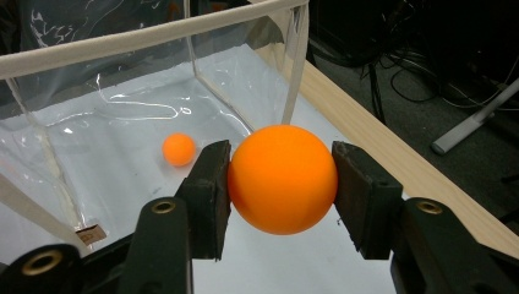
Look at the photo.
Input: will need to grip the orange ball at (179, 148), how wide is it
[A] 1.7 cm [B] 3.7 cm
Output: B
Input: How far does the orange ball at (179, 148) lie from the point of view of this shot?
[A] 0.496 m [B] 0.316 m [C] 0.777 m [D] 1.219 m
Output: B
